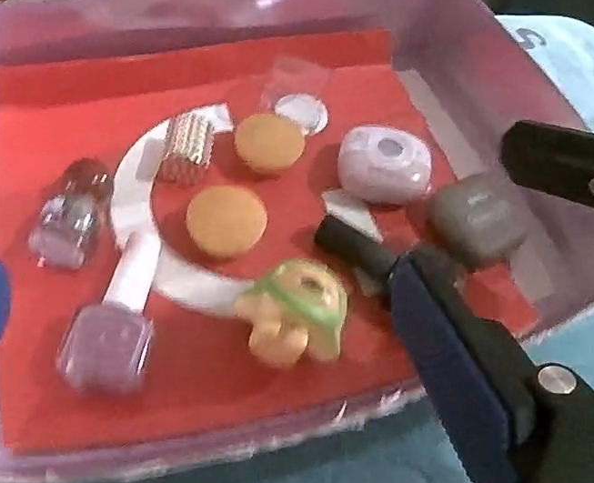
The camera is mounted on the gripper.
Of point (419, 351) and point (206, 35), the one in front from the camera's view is point (419, 351).
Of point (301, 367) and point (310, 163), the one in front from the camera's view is point (301, 367).
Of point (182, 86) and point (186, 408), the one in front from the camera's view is point (186, 408).
